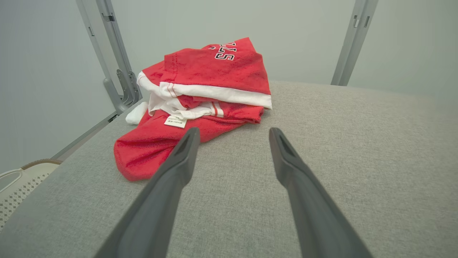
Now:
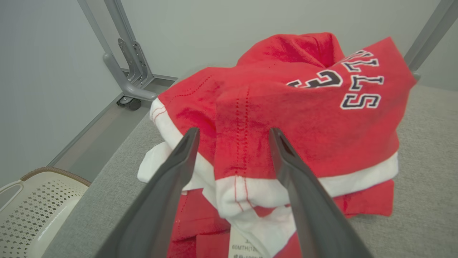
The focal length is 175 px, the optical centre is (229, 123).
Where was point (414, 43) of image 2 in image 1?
[336, 65]
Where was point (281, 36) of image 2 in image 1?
[209, 44]
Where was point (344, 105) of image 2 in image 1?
[216, 57]
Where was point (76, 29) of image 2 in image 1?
[86, 58]
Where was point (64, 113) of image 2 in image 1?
[65, 121]
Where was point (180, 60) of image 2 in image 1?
hidden
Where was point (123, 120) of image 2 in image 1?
hidden
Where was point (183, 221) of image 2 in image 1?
[148, 121]
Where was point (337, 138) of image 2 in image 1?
[214, 70]
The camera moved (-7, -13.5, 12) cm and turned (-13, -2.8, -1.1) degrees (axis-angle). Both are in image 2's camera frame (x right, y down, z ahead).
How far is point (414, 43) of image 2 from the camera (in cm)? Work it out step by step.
Match in image 1: (336, 65)
Lens distortion: too large to triangulate
Estimated depth ~ 46.6 cm
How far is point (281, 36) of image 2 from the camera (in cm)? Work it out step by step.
Match in image 1: (209, 44)
Lens distortion: small
Corrected for the turn = (209, 44) rotated by (13, 2.8, 1.1) degrees = (218, -10)
Parallax in x = 218 - 281 = -63 px
Pixels from centre = 218 - 229 = -11 px
Depth = (focal length * move right - pixels from centre * move ahead) / parallax = (175 * (-7) - (-11) * 12) / (-63) = (-1225 - (-132)) / (-63) = -1093 / (-63) = 17.3 cm
